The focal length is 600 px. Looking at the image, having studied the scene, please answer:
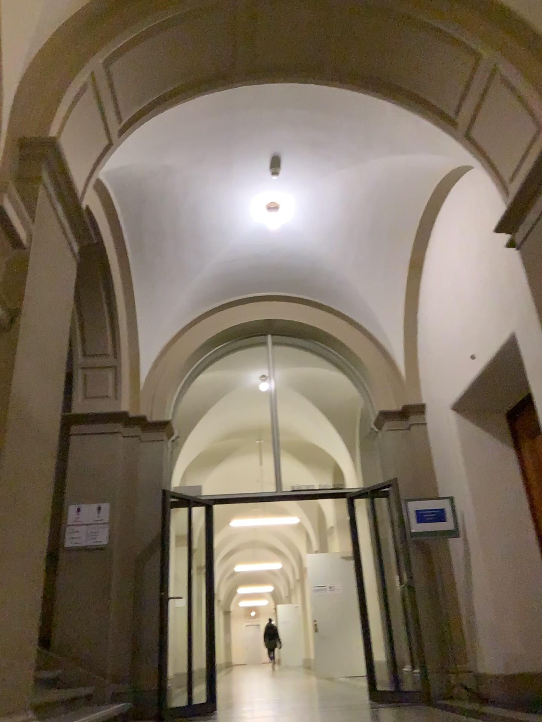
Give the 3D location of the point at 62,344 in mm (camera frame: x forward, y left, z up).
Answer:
(3383, 1167, 53)

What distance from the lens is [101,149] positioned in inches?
160

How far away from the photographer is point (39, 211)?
3115mm

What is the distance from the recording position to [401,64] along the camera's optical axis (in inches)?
169

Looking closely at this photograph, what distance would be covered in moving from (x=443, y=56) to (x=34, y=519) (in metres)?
3.79

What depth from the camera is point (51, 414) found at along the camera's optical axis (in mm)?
3076

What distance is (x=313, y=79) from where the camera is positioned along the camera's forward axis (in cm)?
453

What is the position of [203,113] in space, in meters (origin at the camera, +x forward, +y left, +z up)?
(4.88, 0.54, 1.95)

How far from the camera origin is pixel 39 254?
306cm

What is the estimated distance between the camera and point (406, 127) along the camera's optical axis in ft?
16.2

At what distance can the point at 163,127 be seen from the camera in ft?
15.8

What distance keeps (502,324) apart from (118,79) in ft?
11.1

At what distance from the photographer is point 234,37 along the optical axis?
14.1 feet

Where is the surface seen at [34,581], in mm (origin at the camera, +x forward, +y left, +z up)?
(2662, 1043, -1007)

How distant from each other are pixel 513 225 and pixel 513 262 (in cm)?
78

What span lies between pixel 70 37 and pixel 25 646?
327 cm
